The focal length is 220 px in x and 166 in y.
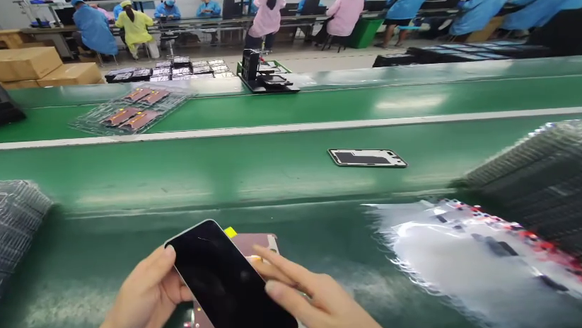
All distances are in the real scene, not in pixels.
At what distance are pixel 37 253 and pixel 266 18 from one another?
4.230 m

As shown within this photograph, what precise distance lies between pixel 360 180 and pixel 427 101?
76.2 cm

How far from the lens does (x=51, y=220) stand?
0.332m

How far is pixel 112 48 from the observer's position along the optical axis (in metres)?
2.455

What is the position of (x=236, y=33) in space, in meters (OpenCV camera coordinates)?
(-0.968, -3.534, 4.100)

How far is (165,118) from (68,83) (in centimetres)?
149.5

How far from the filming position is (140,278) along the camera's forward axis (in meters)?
0.225

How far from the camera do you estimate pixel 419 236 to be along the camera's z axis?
20.27 inches

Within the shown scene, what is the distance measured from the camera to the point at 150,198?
43.0 centimetres

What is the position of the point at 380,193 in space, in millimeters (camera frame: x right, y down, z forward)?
(168, 77, 609)

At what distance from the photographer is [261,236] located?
0.438 meters

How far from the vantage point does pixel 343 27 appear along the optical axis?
3.889 meters

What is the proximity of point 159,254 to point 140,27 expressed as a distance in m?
3.904

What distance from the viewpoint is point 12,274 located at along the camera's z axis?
25.3cm

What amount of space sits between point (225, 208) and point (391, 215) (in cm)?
31.0

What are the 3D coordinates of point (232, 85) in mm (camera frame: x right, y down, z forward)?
(-246, -473, 961)

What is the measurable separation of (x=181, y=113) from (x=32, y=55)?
174.2 centimetres

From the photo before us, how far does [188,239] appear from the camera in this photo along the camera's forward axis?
14.64 inches
